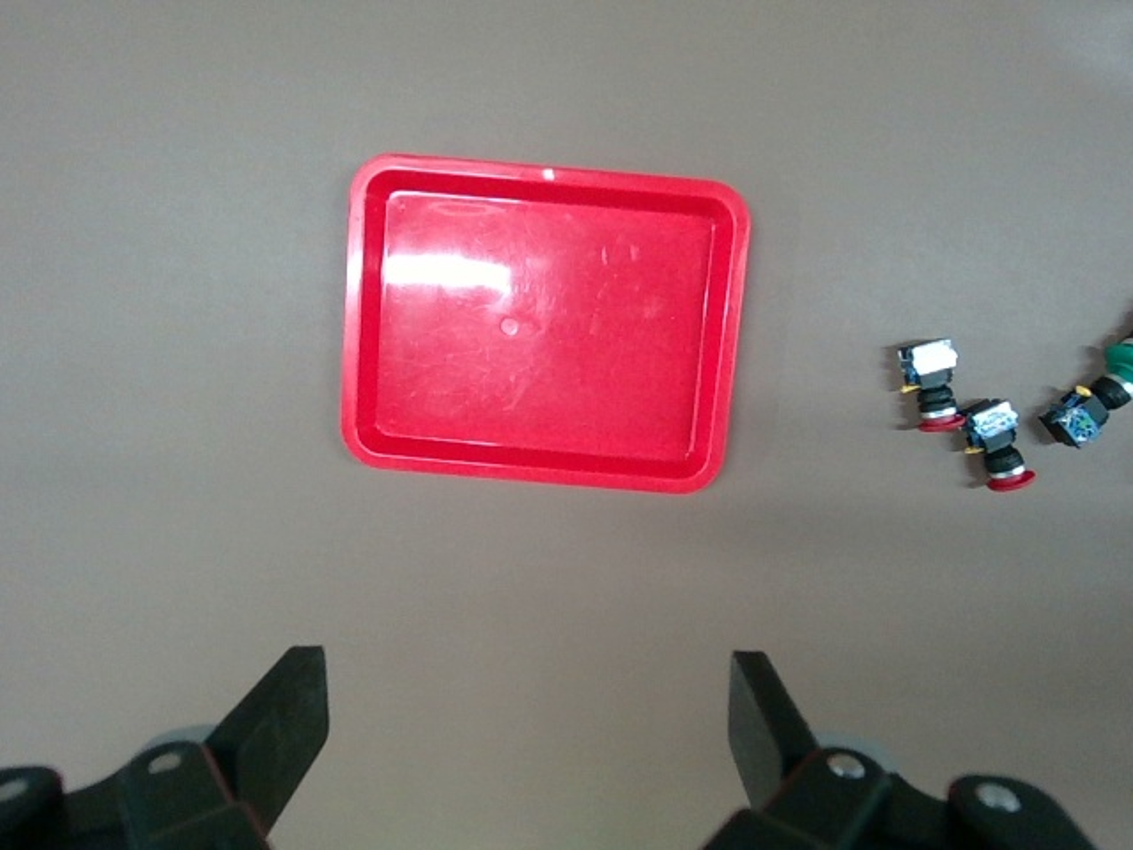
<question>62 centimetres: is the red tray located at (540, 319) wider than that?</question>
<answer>no</answer>
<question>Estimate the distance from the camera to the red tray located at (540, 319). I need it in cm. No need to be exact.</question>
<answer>60 centimetres</answer>
